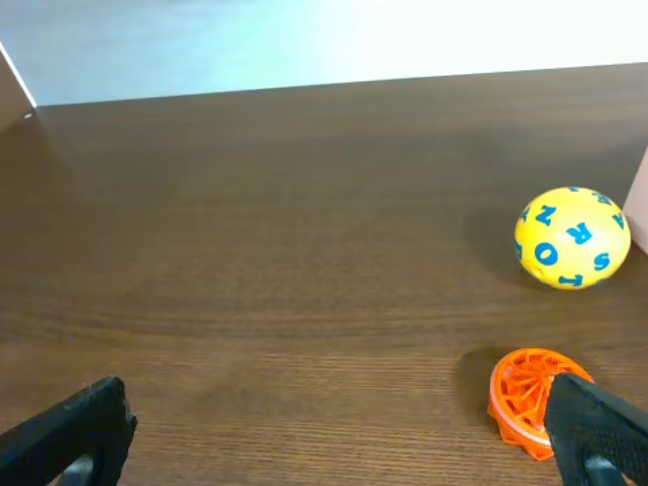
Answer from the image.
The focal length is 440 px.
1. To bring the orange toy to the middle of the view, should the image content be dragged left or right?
Left.
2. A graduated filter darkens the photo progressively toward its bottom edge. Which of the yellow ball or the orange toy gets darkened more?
The orange toy.
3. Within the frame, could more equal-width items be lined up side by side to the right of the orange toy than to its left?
No.
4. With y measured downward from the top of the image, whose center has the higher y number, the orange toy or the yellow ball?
The orange toy.
